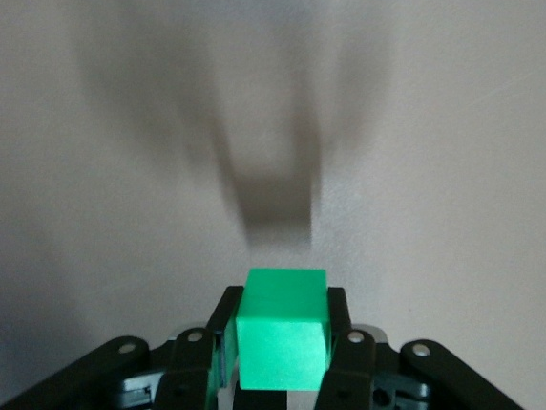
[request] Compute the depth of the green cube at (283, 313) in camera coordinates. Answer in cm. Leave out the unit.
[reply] 12.9
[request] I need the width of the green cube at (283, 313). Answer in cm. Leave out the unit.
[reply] 3.2
